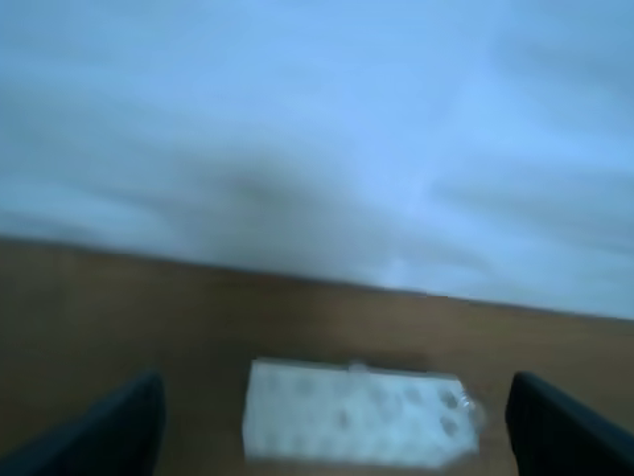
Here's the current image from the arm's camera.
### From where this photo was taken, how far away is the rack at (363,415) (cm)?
About 33.1 cm.

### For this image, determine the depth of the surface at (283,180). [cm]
I'd say 39.0 cm.

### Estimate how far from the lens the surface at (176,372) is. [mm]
I'd estimate 426 mm.

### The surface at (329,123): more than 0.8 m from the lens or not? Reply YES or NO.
NO

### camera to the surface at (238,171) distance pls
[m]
Close to 0.385 m.

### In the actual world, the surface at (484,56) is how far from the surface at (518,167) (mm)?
It's about 112 mm.

